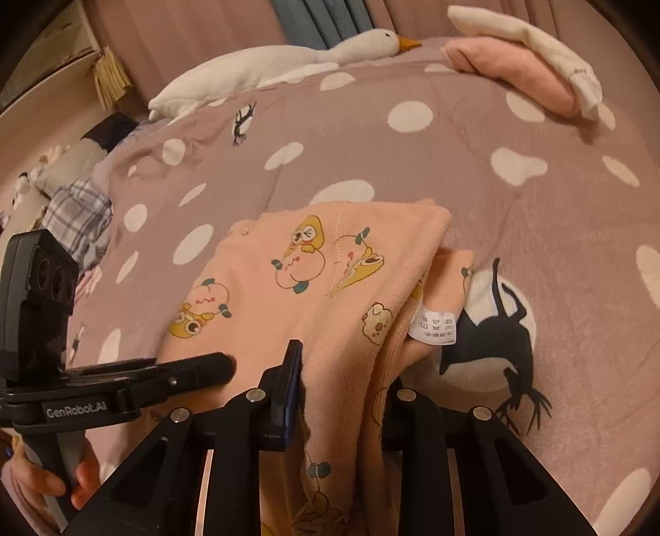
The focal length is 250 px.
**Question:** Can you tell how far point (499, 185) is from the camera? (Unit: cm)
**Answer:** 18.2 centimetres

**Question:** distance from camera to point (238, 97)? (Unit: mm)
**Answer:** 448 millimetres

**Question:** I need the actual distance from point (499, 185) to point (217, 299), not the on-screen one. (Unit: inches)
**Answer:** 10.1 inches

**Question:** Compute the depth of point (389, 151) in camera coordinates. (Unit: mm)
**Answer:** 272 millimetres

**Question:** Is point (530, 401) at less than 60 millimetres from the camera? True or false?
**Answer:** false

